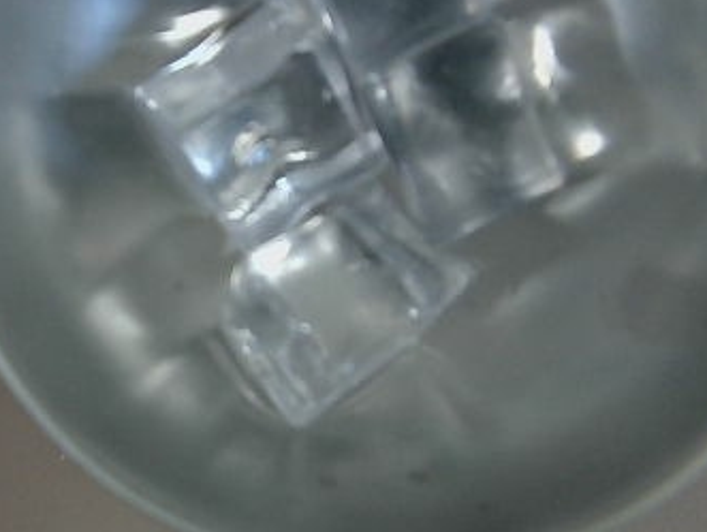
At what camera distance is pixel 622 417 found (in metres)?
0.167

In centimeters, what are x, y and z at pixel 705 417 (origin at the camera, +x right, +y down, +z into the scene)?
(6.1, 2.6, 17.6)

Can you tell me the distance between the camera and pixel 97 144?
0.171 meters

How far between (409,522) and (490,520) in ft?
0.045

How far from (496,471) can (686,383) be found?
0.045 m

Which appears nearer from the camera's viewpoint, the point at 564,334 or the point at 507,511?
the point at 507,511

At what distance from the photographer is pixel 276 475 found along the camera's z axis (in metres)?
0.148

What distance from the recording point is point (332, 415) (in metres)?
0.158

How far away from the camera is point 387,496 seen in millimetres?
139

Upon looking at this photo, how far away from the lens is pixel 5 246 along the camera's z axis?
0.166 meters

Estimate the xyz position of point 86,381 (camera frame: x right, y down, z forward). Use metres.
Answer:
(-0.044, 0.019, 0.161)

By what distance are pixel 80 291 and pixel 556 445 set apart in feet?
0.270

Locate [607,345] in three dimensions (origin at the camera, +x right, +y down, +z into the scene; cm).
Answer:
(4.3, 1.3, 17.2)

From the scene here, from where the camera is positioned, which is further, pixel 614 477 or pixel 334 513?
pixel 614 477

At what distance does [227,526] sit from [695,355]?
0.295 feet

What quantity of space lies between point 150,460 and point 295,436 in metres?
0.023

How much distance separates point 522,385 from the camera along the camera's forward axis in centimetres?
16.5

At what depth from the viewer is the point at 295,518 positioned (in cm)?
13.5

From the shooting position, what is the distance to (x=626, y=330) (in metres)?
0.175
